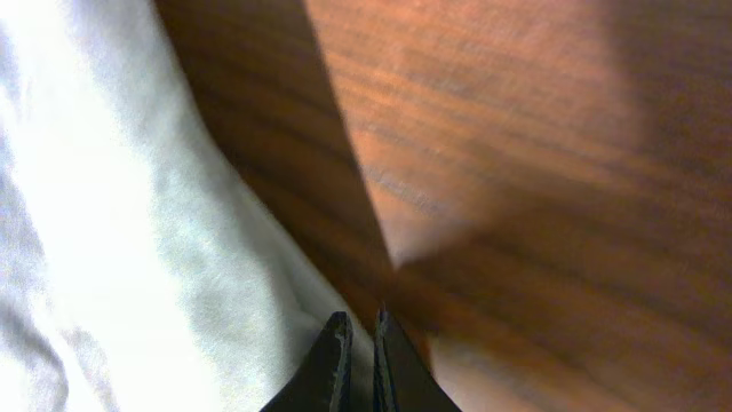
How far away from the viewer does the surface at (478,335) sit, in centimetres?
11.1 centimetres.

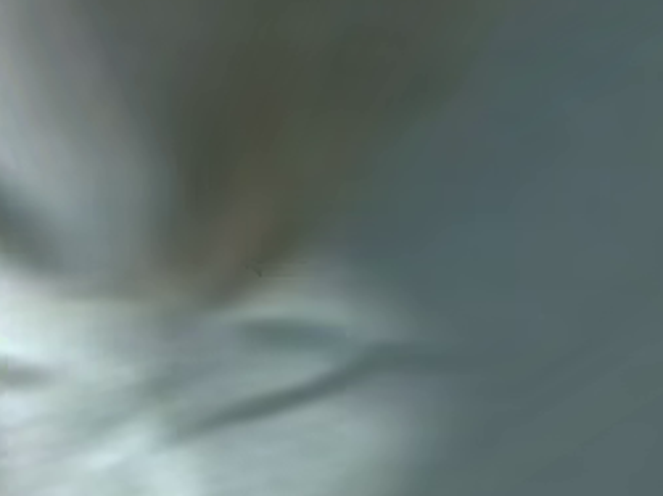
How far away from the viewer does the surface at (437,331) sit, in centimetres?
11.5 centimetres.

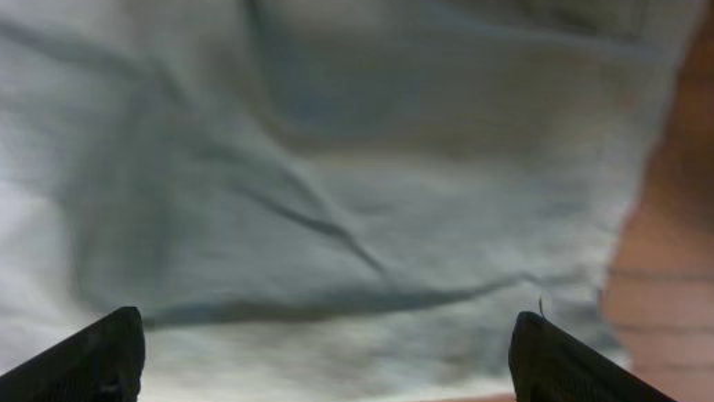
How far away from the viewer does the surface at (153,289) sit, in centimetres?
14.5 centimetres.

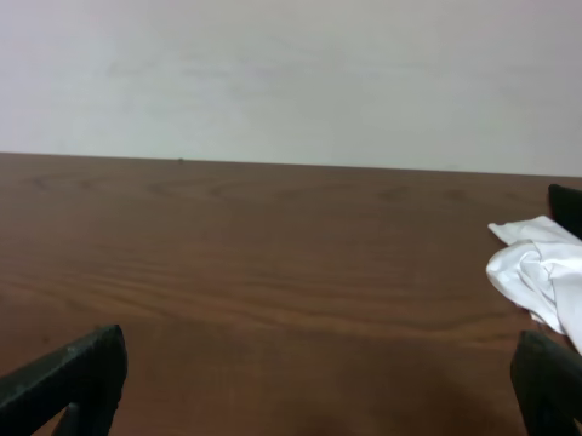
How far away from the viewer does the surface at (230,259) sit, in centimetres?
42.1 centimetres.

